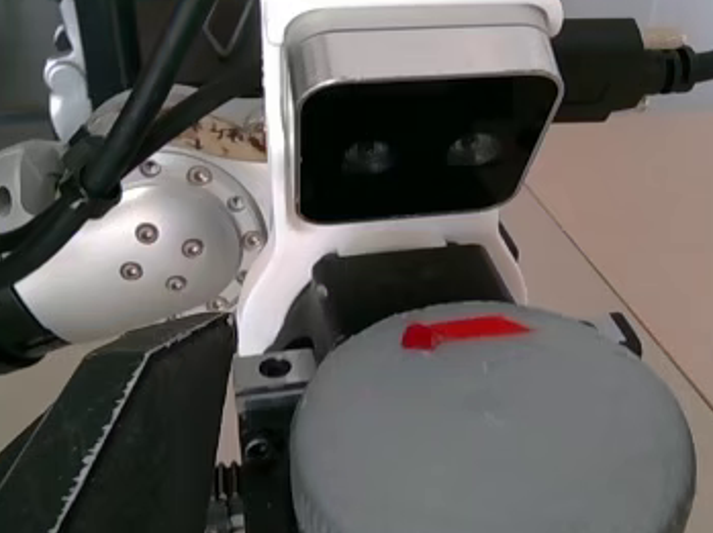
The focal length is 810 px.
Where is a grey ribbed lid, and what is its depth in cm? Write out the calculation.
Location: (493, 456)
Edges: (295, 475), (693, 475)
Span in the image = 693 - 295 = 398 px
Actual span ≈ 4.4 cm
Depth = focal length * actual span / span in the image = 810 * 4.4 / 398 = 9.0 cm
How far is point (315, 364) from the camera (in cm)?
13.5
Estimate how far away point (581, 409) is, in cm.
9.4
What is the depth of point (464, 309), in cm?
11.7
